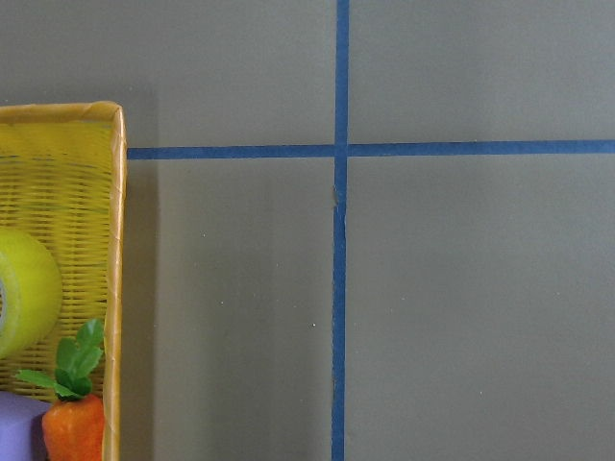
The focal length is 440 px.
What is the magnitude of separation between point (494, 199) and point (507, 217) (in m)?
0.017

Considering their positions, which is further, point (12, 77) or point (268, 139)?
point (12, 77)

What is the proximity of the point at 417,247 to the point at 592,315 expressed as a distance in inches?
5.45

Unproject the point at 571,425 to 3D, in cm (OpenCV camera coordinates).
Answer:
(19.8, 14.9, 33.4)

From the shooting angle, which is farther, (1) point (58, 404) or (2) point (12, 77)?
(2) point (12, 77)

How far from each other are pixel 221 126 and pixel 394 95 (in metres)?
0.144

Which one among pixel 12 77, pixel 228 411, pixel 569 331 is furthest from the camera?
pixel 12 77

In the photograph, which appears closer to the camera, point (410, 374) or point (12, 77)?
point (410, 374)

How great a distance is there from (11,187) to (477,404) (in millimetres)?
426

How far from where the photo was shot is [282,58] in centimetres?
36.8

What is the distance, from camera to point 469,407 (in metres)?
0.343

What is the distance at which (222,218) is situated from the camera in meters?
0.369

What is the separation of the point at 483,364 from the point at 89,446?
30.4 cm

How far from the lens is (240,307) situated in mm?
365

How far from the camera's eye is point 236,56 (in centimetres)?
37.2

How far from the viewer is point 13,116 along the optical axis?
12.76 inches

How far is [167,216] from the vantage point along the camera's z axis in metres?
0.373

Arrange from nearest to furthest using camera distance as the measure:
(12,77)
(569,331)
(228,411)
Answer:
(569,331), (228,411), (12,77)

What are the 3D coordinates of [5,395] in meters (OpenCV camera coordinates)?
(-0.252, 0.138, 0.366)

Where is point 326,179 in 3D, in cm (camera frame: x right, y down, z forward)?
(1.4, -4.1, 36.1)

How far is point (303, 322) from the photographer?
36.0 centimetres

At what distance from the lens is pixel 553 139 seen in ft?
1.117

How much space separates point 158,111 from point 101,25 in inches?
3.73
